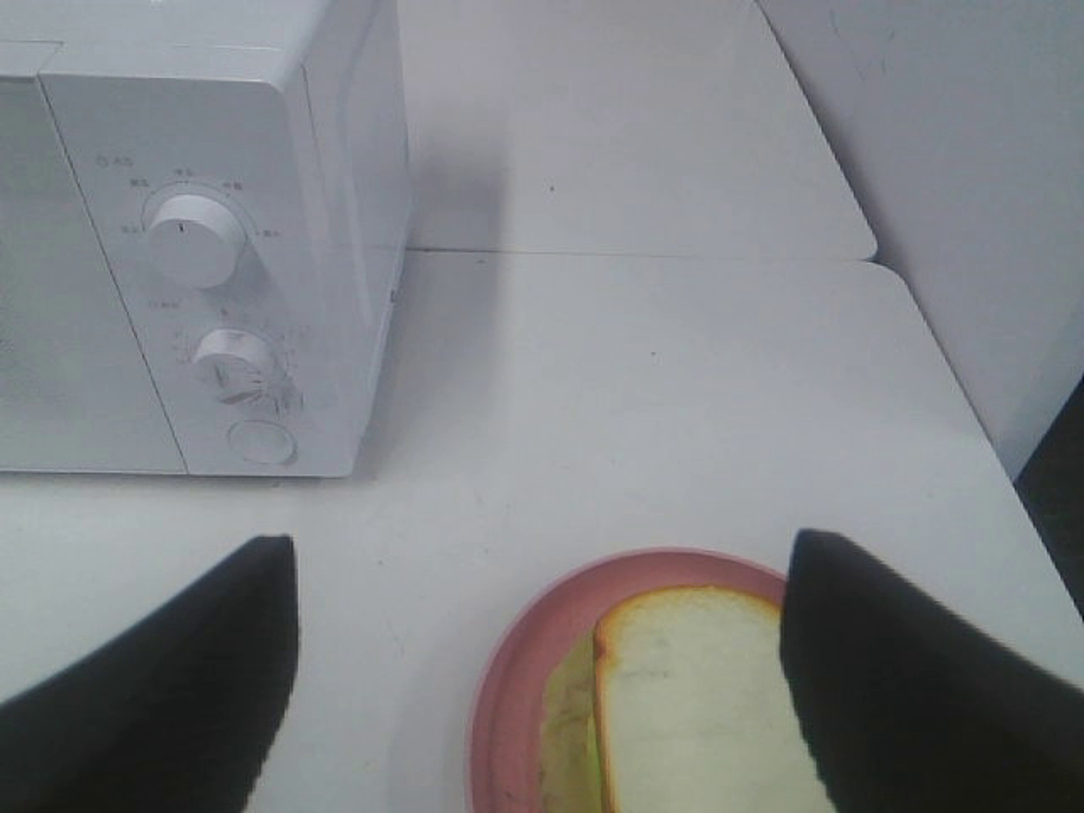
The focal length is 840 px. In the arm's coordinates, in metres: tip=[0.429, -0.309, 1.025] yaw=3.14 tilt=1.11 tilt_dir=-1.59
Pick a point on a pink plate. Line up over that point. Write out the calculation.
Pink plate: at (500, 695)
Spot straight below the gripper: below the picture
Error right in the picture ≈ -0.001 m
Error up in the picture ≈ 0.098 m
Picture right, in the arm's axes = (cos(yaw), sin(yaw)) = (cos(3.14), sin(3.14)) = (-1.000, 0.002)
Picture up, in the arm's axes = (-sin(yaw), cos(yaw)) = (-0.002, -1.000)
Move = error right * picture right + error up * picture up = -0.001 * (-1.000, 0.002) + 0.098 * (-0.002, -1.000) = (0.001, -0.098) m
Goal = tip + move = (0.429, -0.309) + (0.001, -0.098) = (0.430, -0.407) m
Length of the move = sqrt(0.001^2 + (-0.098)^2) = 0.098 m
Lined up to begin with (within 0.02 m)? 0.098 >= 0.02, so no
